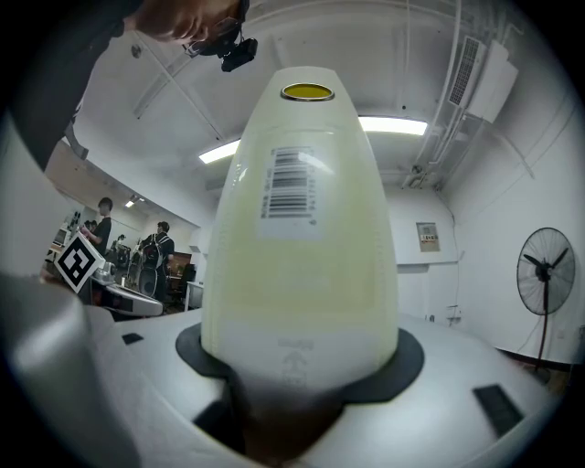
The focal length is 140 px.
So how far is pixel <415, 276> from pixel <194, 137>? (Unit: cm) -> Just about 461.1 cm.
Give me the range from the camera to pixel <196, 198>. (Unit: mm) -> Maybe 3023 mm.
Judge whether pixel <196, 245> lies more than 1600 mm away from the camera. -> yep
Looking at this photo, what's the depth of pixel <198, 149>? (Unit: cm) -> The depth is 217.6 cm.
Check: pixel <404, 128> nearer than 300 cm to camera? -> yep
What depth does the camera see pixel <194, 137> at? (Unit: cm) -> Depth: 191.0 cm.
